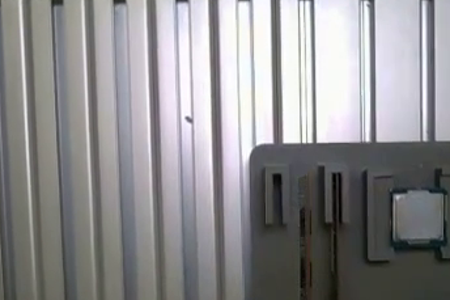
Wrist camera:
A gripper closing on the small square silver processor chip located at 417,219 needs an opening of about 3.4 centimeters.
